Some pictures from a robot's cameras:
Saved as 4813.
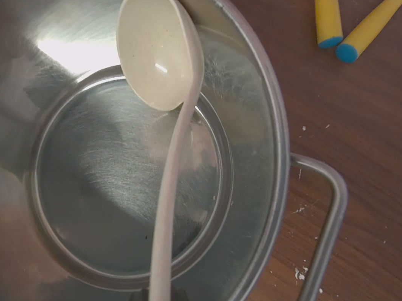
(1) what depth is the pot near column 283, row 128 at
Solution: ~15.5 centimetres
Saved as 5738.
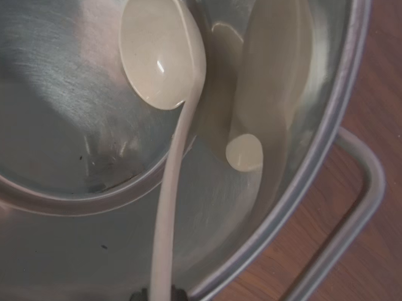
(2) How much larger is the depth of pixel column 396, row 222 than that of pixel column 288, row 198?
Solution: ~27.5 centimetres
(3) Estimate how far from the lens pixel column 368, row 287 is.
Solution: ~38.7 centimetres
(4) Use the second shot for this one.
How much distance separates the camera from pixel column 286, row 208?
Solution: ~11.3 centimetres
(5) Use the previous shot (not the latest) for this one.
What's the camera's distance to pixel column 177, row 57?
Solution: ~19.0 centimetres
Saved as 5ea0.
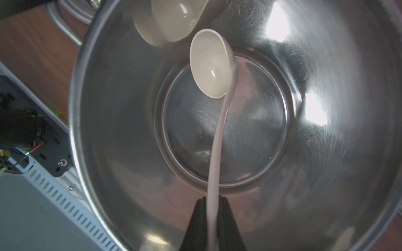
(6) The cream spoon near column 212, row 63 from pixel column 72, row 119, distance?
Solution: ~14.5 centimetres
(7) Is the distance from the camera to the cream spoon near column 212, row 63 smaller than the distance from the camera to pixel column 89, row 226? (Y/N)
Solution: Y
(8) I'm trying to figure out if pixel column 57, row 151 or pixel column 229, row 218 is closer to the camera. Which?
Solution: Pixel column 229, row 218
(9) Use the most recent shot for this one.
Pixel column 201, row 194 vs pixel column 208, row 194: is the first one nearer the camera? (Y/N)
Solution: N
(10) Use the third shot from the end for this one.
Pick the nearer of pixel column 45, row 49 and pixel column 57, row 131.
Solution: Pixel column 45, row 49
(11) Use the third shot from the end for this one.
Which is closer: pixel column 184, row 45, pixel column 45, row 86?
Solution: Pixel column 184, row 45
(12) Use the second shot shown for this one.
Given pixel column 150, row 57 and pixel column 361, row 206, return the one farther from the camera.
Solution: Pixel column 150, row 57
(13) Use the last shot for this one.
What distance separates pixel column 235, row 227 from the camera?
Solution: ~6.8 centimetres
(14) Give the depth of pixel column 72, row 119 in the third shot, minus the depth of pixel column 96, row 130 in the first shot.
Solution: -16.6 centimetres
